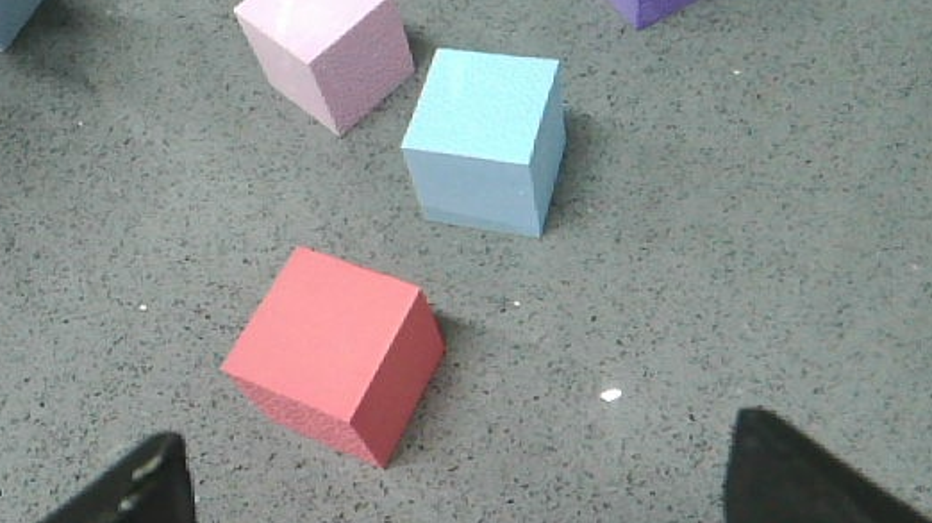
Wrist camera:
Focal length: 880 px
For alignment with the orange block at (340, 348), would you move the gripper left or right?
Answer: left
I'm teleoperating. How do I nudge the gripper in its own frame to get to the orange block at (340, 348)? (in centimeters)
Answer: left: 4.9, down: 8.8 and forward: 21.2
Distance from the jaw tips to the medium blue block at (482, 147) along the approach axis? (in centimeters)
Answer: 27.7
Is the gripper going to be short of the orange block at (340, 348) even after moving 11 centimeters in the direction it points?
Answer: yes
